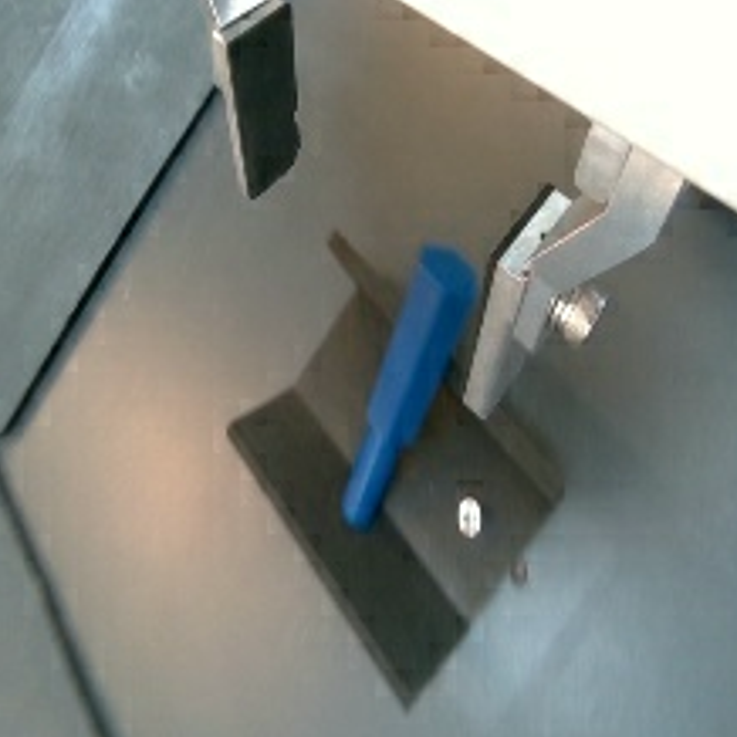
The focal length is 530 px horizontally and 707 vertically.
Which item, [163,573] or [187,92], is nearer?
[163,573]

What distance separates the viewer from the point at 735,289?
8.69 inches

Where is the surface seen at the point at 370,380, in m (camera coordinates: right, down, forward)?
(0.000, 0.004, 0.257)

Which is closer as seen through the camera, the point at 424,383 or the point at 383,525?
the point at 424,383

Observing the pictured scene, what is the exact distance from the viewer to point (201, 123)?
328mm

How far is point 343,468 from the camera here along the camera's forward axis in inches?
9.84

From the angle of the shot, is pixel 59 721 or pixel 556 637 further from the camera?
pixel 59 721

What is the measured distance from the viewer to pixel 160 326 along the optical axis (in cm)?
31.3

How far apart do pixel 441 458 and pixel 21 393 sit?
0.28 metres

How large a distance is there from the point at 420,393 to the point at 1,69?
0.936 feet

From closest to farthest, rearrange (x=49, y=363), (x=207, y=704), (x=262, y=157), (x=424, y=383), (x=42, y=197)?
(x=262, y=157), (x=424, y=383), (x=207, y=704), (x=42, y=197), (x=49, y=363)

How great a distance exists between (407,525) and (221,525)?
0.340ft

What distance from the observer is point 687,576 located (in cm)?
21.0

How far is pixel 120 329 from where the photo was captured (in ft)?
1.06

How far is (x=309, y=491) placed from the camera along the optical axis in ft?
0.77

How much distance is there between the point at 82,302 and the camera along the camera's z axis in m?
0.34

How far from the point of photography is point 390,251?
0.894 ft

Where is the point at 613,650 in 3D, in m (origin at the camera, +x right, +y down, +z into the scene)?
(0.097, 0.084, 0.213)

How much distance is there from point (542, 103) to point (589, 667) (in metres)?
0.19

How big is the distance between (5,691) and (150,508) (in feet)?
0.34

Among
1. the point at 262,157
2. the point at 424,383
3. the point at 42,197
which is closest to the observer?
the point at 262,157

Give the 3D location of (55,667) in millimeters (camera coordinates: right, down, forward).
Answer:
(-176, 126, 284)

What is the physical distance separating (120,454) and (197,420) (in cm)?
5.7
